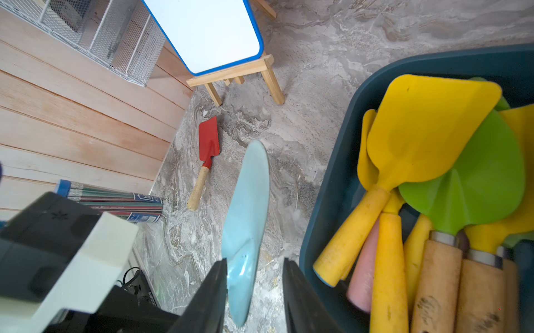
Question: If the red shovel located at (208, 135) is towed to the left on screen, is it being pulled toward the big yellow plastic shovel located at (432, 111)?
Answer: No

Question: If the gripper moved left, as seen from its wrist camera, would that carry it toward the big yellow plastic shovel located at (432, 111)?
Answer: No

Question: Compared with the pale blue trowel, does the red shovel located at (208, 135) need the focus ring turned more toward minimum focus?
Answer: No

